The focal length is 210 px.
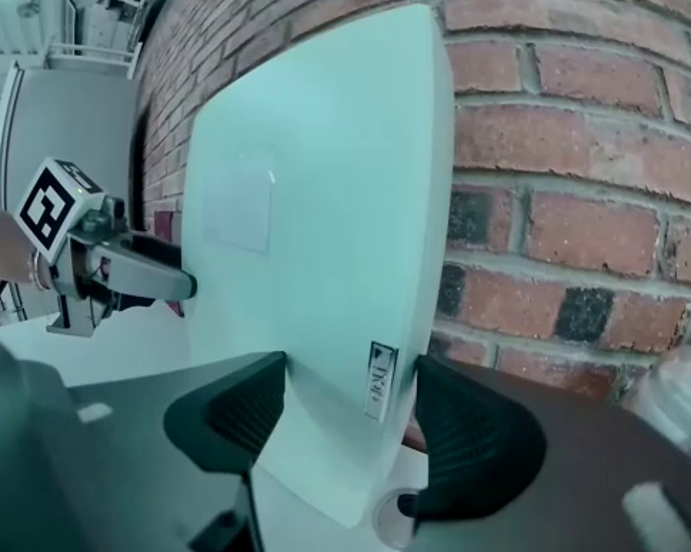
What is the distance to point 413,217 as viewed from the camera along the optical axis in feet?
0.22

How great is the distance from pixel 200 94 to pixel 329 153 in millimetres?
470

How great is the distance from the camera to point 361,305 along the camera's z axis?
0.263 ft

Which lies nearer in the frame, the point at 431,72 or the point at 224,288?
the point at 431,72

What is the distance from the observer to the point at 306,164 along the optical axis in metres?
0.09

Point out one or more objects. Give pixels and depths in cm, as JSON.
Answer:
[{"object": "small label", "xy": [377, 390], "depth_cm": 8.2}, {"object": "box", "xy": [319, 247], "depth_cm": 8.8}]

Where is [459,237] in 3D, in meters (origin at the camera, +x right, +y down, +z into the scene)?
(0.082, -0.027, 0.143)

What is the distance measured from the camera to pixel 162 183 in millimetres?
483

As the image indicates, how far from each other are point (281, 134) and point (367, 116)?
0.05 metres

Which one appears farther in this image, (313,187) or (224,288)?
(224,288)

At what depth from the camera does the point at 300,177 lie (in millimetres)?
88

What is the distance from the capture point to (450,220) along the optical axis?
14.3 centimetres

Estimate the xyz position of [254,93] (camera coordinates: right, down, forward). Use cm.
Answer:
(-5.6, -10.7, 9.6)

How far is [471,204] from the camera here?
5.19 inches

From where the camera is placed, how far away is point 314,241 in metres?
0.09

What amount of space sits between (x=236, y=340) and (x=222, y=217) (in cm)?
7.7

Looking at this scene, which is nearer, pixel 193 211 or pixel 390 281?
pixel 390 281

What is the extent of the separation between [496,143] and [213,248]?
0.664 ft
